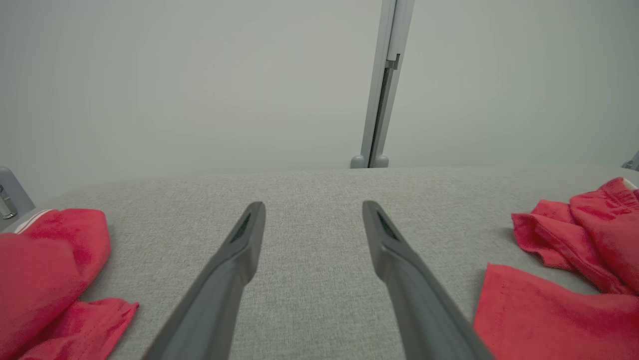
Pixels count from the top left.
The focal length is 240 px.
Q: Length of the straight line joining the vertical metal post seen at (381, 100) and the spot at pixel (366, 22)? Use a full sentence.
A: The distance of the vertical metal post seen at (381, 100) from the spot at pixel (366, 22) is about 7.4 in.
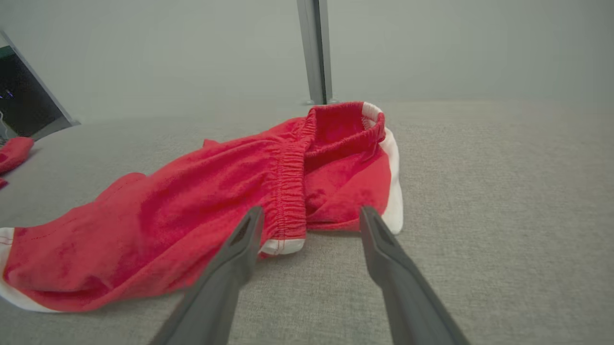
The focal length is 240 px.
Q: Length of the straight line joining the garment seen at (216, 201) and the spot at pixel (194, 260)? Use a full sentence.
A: The distance of the garment seen at (216, 201) from the spot at pixel (194, 260) is about 1.6 in.
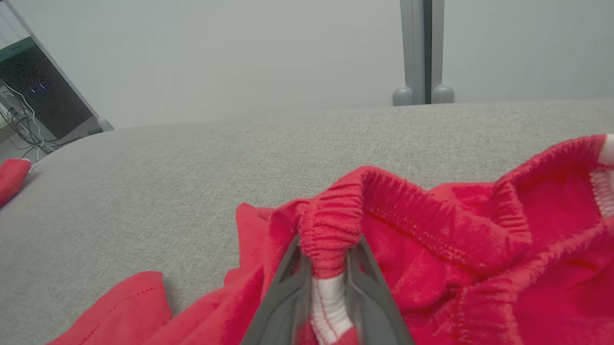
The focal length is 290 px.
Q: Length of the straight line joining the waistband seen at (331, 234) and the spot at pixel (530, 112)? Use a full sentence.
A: The distance of the waistband seen at (331, 234) from the spot at pixel (530, 112) is about 8.5 in.
